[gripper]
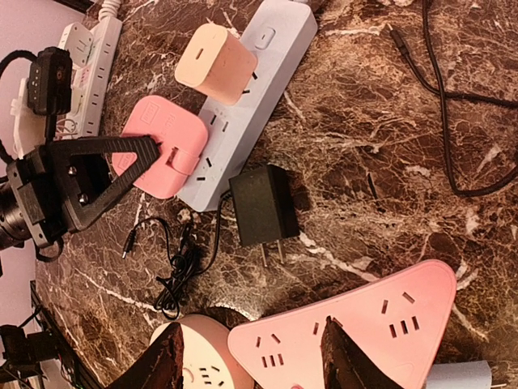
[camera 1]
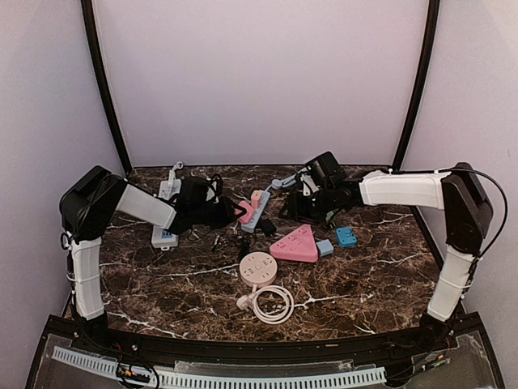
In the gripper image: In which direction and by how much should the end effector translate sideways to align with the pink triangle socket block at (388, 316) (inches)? Right 2.8 inches.
